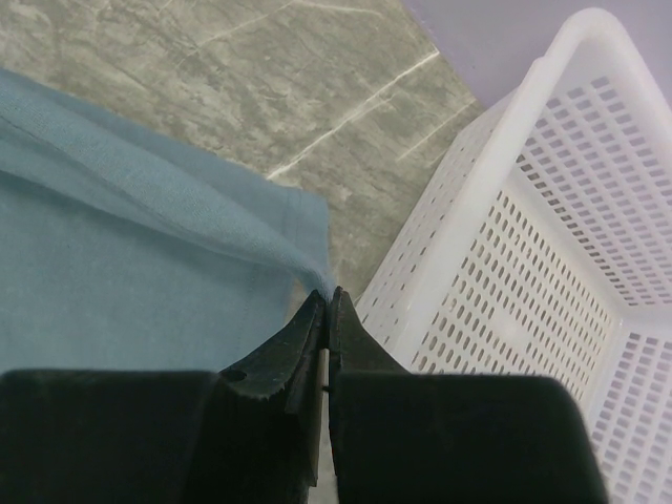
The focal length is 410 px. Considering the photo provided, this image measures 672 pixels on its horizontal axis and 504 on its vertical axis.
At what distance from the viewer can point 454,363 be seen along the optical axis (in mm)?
298

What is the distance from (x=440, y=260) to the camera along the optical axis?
16.2cm

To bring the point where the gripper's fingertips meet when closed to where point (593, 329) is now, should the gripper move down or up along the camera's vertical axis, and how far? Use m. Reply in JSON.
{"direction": "down", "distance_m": 0.057}

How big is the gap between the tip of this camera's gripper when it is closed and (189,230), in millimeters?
95

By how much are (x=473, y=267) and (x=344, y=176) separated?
121 mm

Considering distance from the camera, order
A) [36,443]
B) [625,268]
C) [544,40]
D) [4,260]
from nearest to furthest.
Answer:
[36,443] → [4,260] → [544,40] → [625,268]

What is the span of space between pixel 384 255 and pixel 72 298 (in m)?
0.18

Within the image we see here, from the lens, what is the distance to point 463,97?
30.8cm

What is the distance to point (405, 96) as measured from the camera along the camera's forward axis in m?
0.28

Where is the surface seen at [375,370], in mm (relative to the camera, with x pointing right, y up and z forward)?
(6, -23, 79)

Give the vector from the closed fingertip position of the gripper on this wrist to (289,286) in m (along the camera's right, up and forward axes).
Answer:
(-0.027, -0.003, 0.090)

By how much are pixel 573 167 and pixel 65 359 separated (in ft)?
1.08

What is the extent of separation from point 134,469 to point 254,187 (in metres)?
0.21

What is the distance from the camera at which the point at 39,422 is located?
0.103ft

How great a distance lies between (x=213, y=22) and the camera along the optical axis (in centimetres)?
21.9

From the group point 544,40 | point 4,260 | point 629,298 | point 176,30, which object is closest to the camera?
point 4,260

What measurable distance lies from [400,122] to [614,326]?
30.7 cm

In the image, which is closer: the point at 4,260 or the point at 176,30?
the point at 4,260

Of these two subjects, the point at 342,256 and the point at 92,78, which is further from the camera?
the point at 342,256

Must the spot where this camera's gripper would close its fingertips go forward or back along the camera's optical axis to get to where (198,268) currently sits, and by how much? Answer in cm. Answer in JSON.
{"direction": "forward", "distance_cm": 6.7}

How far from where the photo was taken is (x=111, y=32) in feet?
0.64

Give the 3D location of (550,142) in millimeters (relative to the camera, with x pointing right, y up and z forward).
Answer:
(143, 75, 285)

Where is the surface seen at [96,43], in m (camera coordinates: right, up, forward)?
(-0.117, 0.097, 0.193)

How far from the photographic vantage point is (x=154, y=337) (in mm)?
205

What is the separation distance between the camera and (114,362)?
7.76 inches

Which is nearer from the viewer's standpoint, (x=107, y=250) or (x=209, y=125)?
(x=107, y=250)

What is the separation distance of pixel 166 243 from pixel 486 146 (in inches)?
6.31
